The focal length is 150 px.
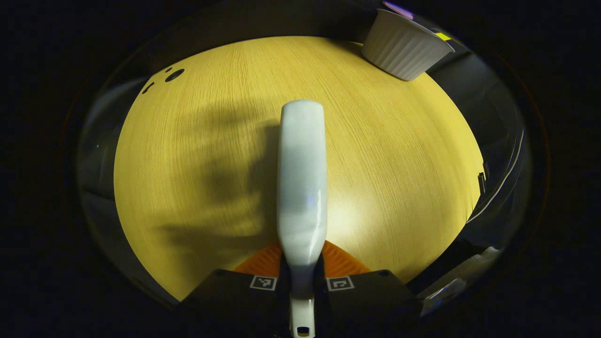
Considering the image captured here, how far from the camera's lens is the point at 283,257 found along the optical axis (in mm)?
93

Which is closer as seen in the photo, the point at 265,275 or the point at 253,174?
the point at 265,275

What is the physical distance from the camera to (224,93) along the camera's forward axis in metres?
0.168

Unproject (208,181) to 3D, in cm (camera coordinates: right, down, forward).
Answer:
(-10.3, 1.3, 14.7)

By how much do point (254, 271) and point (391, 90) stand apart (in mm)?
352

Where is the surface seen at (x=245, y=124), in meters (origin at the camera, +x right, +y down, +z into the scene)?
(-0.064, -0.064, 0.163)

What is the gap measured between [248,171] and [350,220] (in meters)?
0.129

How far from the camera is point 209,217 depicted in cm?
14.0

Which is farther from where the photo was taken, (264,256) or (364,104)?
(364,104)

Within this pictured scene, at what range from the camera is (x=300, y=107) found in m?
0.109

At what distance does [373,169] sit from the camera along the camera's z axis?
170 mm

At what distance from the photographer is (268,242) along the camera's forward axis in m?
0.141

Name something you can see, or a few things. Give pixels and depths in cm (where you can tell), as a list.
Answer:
- bin (404,47)
- broom (301,178): 9.6 cm
- desk (385,155): 17.7 cm

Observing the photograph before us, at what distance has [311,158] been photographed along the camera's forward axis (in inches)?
3.90

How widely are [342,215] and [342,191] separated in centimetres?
3.1

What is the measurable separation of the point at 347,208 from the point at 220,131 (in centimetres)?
18.2

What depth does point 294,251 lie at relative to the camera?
0.087 meters

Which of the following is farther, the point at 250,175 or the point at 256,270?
the point at 250,175
